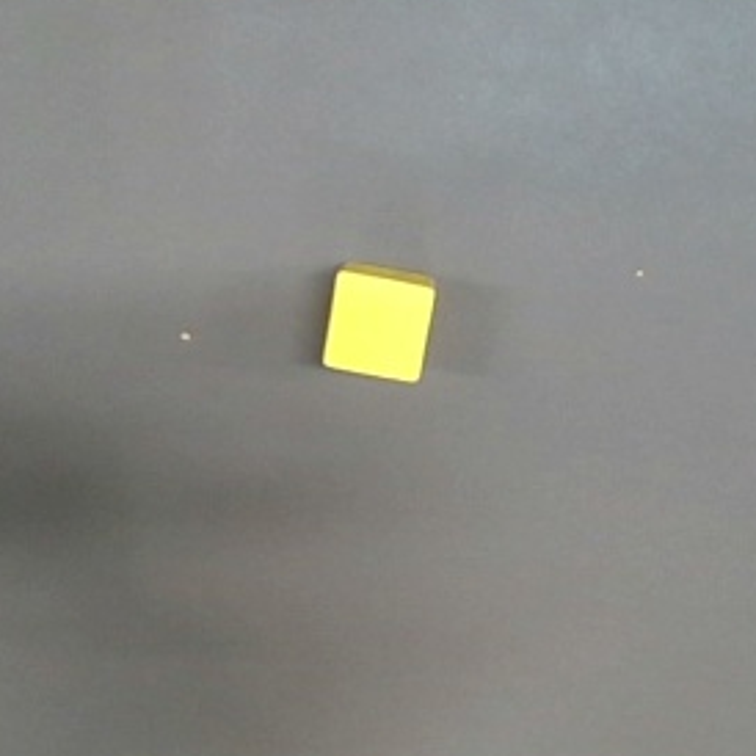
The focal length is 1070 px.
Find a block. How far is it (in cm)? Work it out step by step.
Pixel: (379, 324)
Edges: (370, 375), (387, 269)
Size in the image = √((387 − 370)² + (375 − 269)²) = 107 px
Real size ≈ 5.3 cm
Distance from the camera = focal length × real size ÷ size in the image = 1070 × 5.3 ÷ 107 = 53.0 cm
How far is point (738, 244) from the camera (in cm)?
55.7
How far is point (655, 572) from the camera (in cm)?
61.0
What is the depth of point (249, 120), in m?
0.551
